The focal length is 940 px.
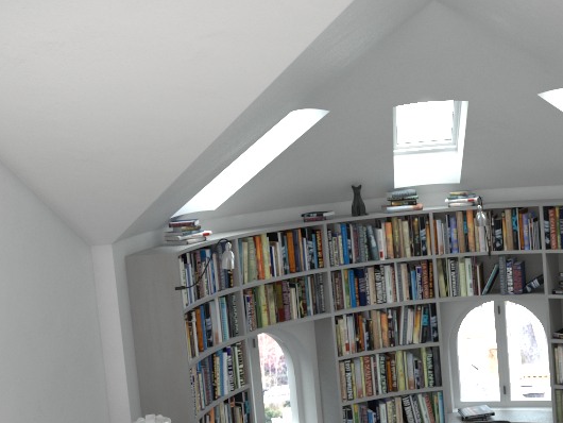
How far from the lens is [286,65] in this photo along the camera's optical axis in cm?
394

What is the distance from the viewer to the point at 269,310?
759 centimetres

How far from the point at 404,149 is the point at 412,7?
2.63m

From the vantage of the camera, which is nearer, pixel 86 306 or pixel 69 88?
pixel 69 88

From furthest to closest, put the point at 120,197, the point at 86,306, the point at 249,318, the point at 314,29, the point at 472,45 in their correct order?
the point at 249,318
the point at 472,45
the point at 86,306
the point at 120,197
the point at 314,29

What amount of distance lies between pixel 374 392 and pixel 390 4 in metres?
4.33

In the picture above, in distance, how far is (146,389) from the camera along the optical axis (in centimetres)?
643

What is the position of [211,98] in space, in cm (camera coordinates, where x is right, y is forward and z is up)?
(-30, 420, 50)

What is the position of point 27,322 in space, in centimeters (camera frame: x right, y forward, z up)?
(-127, 489, -56)

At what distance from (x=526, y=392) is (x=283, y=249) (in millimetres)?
26400

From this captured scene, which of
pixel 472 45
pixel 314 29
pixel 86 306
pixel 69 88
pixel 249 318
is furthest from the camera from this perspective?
pixel 249 318

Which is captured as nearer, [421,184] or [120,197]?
[120,197]

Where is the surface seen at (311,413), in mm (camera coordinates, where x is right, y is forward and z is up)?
(266, 8222, -1768)

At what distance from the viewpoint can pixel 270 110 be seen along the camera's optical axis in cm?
519

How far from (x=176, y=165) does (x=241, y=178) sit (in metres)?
2.31

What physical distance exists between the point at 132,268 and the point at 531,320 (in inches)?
1083

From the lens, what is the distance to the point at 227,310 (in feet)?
23.7

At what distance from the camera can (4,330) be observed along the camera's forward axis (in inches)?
181

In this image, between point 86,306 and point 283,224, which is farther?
point 283,224

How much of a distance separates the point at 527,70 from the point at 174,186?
262 cm

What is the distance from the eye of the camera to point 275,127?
701 cm

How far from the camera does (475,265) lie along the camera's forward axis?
7.99 m

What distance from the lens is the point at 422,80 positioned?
6772mm
